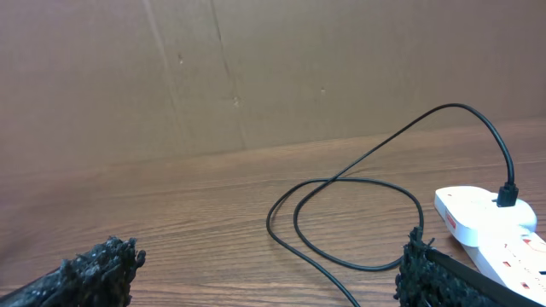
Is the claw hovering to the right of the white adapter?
nope
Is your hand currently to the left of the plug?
yep
